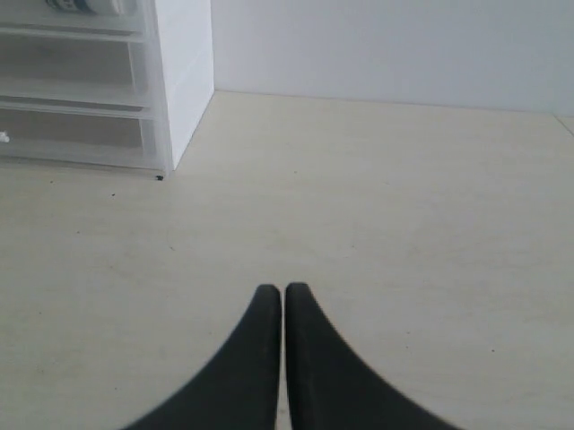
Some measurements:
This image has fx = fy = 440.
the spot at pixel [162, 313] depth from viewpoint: 32.8 cm
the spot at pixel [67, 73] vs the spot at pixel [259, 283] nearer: the spot at pixel [259, 283]
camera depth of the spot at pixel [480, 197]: 47.8 cm
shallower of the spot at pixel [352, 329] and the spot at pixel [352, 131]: the spot at pixel [352, 329]
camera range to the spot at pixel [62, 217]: 41.3 cm
